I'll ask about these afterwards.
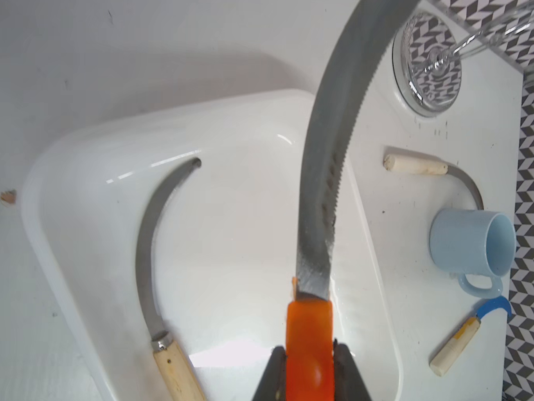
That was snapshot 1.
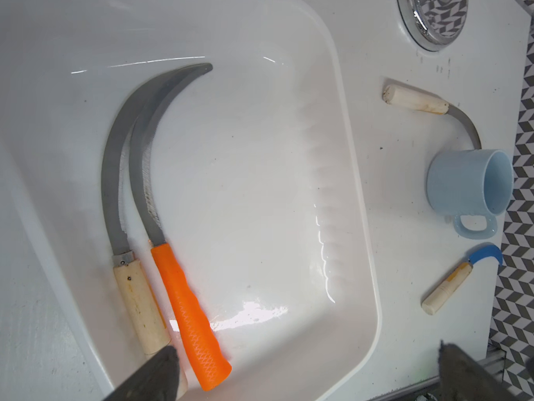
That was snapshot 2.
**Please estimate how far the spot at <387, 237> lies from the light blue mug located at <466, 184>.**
5.2 inches

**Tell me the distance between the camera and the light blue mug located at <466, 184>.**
13.8 inches

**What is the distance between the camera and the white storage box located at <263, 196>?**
11.8 inches

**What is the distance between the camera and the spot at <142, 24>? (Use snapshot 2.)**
9.5 inches

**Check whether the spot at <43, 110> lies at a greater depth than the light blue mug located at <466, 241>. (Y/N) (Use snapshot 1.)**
N

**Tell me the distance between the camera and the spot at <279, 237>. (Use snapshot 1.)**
12.2 inches

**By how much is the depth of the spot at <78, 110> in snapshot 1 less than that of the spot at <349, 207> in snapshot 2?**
1.7 inches

